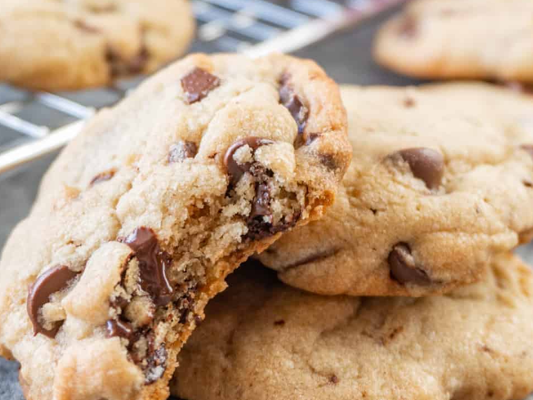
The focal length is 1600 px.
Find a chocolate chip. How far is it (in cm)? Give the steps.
Location: (151, 265)
Endpoints: (137, 227), (166, 304)
Span in the image = √((166 − 137)² + (304 − 227)²) = 82 px
Real span ≈ 1.5 cm
Depth = focal length × real span ÷ span in the image = 1600 × 1.5 ÷ 82 = 29.3 cm
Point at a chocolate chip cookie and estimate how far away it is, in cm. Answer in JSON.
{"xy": [367, 359], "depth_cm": 32.8}
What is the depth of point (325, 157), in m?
0.314
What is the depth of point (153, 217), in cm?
30.7
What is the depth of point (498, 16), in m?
0.459
